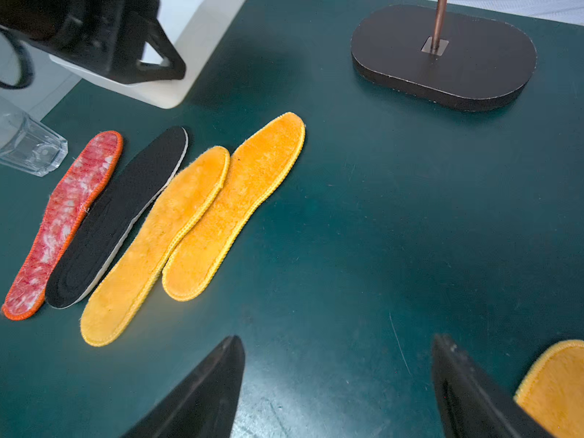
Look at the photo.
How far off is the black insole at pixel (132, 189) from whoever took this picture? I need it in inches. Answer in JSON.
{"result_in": 12.8}
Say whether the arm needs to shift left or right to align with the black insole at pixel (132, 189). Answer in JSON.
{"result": "left"}
